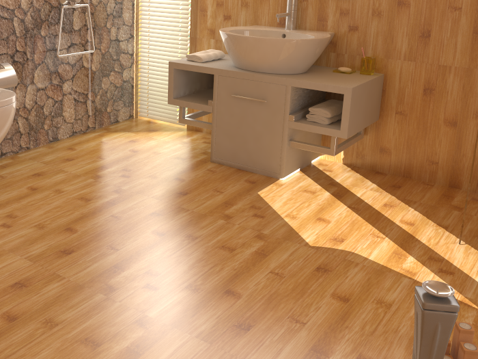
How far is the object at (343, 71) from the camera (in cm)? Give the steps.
Edges: (333, 70), (354, 70)
Actual size ≈ 11.8 cm
Apparent size = 354 - 333 = 21 px
Focal length ≈ 610 px
Distance from the camera = focal length × actual size / apparent size = 610 × 11.8 / 21 = 342.8 cm
